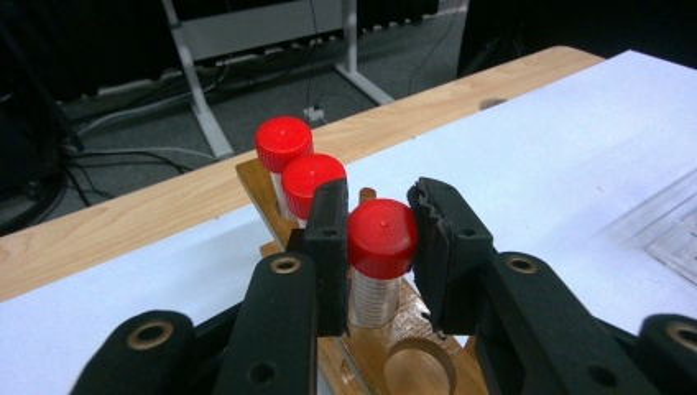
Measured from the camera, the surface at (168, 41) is 1.75 m away.
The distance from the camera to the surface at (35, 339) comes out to 0.22 m.
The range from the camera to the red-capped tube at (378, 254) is 0.08 m.
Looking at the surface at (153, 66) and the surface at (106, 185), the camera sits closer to the surface at (106, 185).
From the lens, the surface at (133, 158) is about 1.38 m away.
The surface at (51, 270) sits 0.27 m from the camera.
